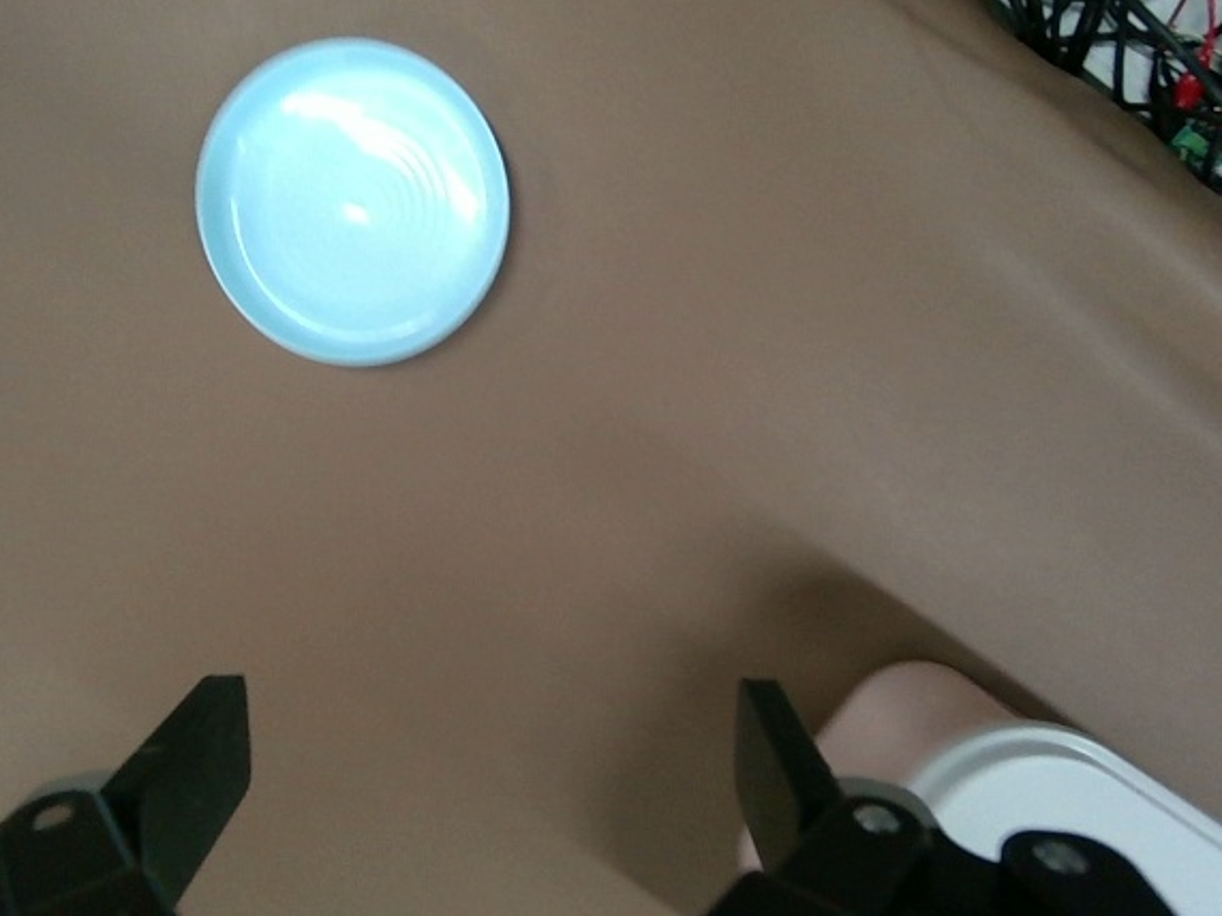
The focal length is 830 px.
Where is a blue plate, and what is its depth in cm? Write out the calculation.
Location: (356, 200)
Opposite edges: (354, 39), (354, 367)
Span in pixels = 367 - 39 = 328 px
Actual span ≈ 19.0 cm
Depth = focal length × actual span / span in pixels = 830 × 19.0 / 328 = 48.1 cm
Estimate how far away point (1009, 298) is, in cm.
49.8
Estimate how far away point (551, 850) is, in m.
0.553
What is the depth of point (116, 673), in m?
0.547
